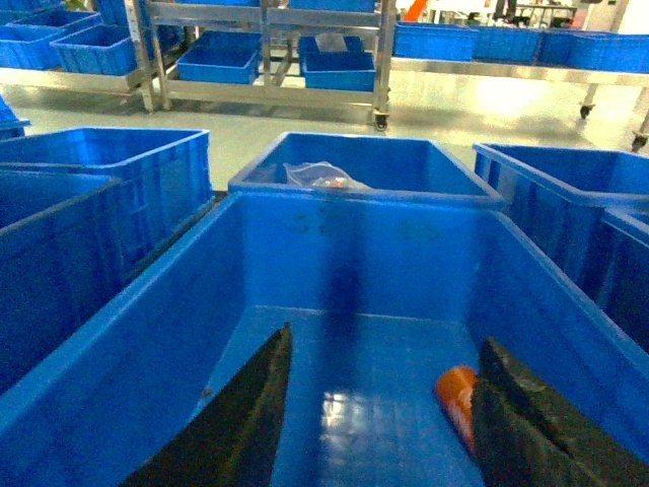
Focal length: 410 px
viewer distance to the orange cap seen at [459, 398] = 365 mm
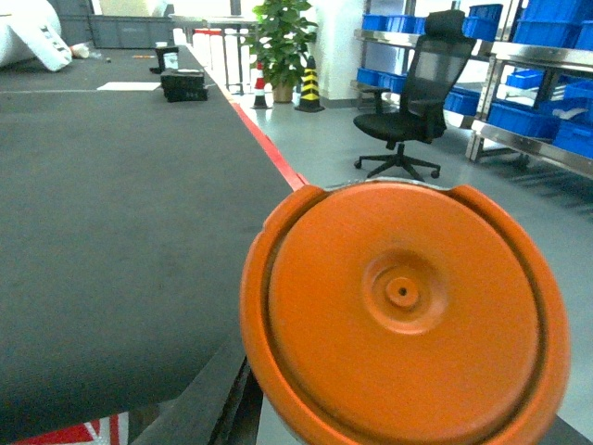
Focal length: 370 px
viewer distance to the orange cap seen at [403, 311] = 65 mm
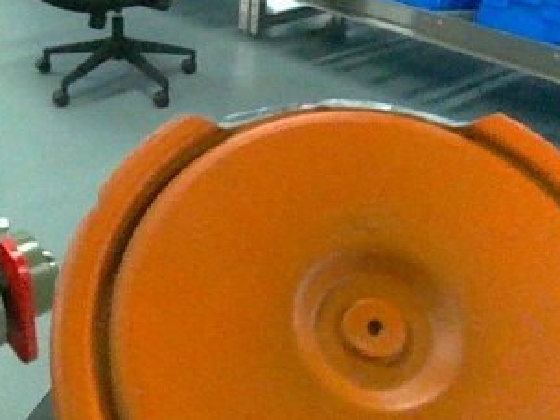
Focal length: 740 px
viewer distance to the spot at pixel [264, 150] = 68 mm
